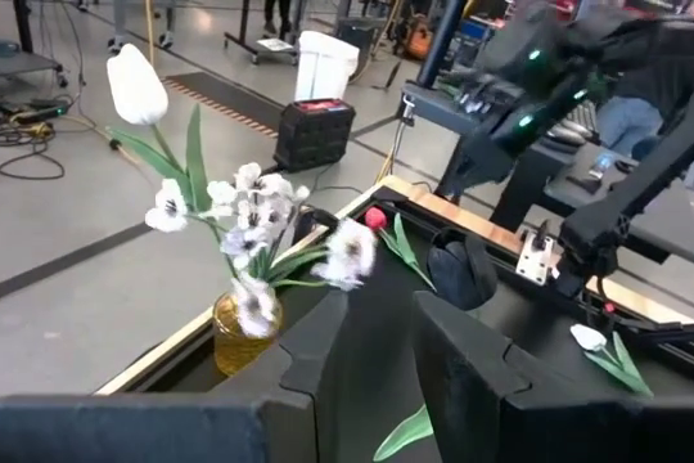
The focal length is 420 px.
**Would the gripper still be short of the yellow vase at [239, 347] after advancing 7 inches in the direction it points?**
yes

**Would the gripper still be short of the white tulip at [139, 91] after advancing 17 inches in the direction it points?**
no

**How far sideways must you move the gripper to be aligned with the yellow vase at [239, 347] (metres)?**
Roughly 0.118 metres left for the yellow vase at [239, 347].

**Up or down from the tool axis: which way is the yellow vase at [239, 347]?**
In the gripper frame, the vertical direction toward the yellow vase at [239, 347] is down.

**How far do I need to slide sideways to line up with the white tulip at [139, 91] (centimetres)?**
Around 14.5 centimetres left.

